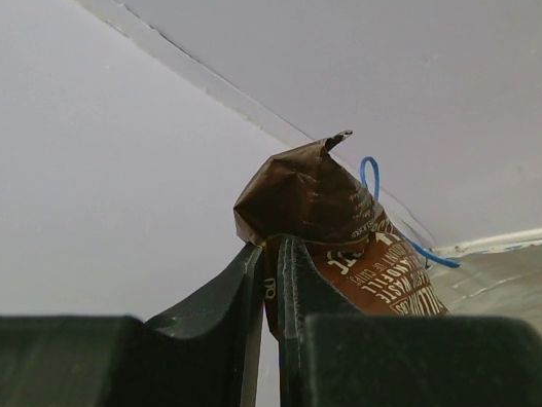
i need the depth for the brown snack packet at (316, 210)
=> Roughly 0.141 metres.
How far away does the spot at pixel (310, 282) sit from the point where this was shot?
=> Roughly 0.097 metres.
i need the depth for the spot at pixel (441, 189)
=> Roughly 0.504 metres.
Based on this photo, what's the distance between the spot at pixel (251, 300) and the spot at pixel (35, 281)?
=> Roughly 0.270 metres.
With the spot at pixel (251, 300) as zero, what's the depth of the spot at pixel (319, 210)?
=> Roughly 0.055 metres.
